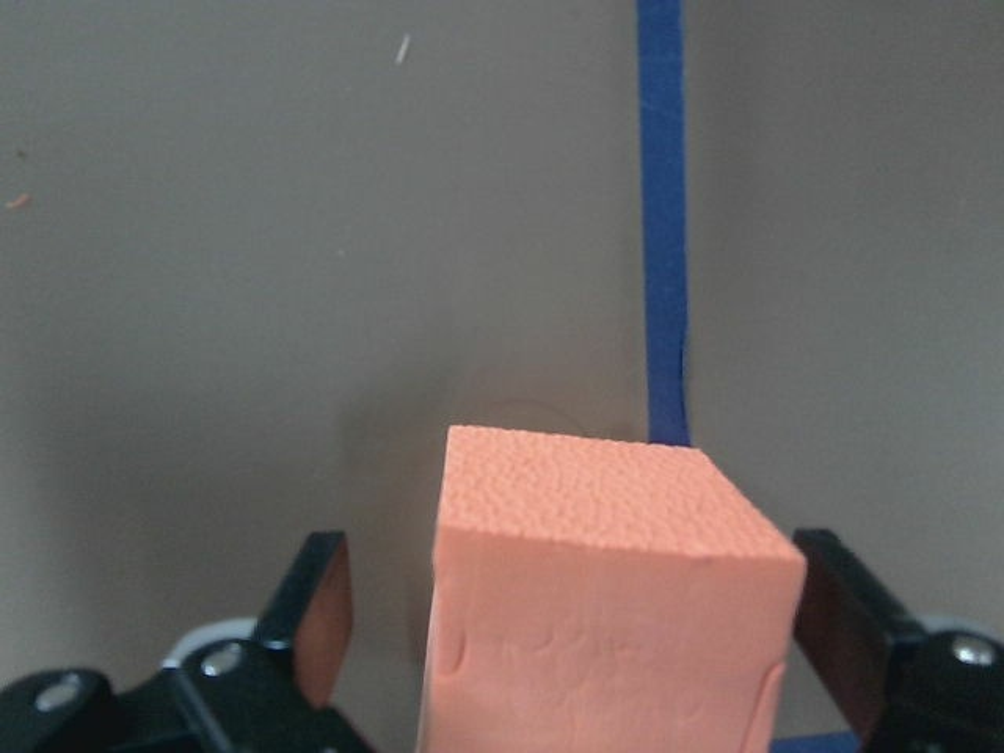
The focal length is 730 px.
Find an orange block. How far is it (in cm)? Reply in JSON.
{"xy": [615, 600], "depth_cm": 11.2}
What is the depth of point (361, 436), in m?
0.173
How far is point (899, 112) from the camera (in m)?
0.165
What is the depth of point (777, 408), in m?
0.176
